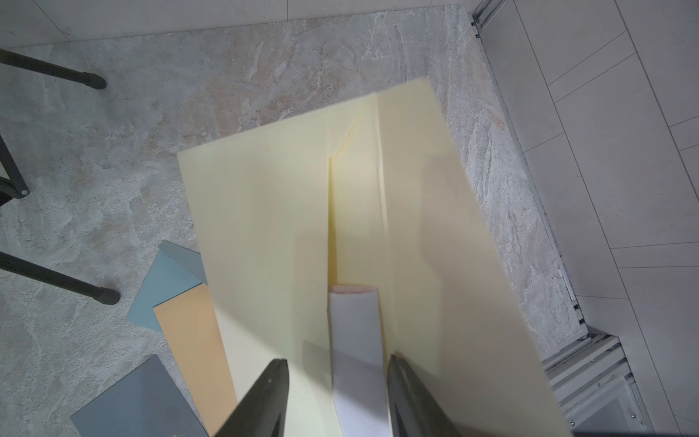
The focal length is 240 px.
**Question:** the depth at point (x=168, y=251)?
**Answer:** It's about 344 mm away.

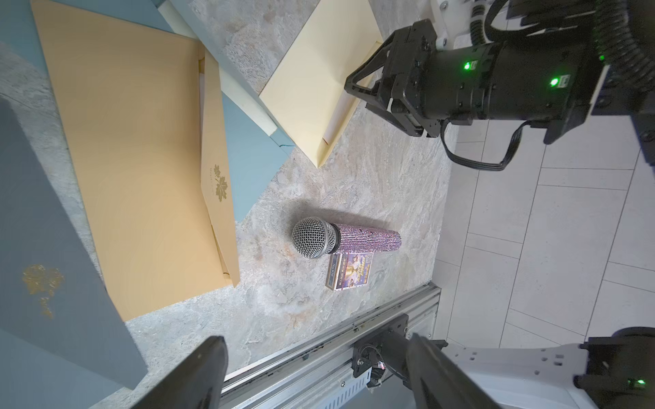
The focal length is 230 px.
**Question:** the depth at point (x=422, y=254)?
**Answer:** It's about 577 mm away.

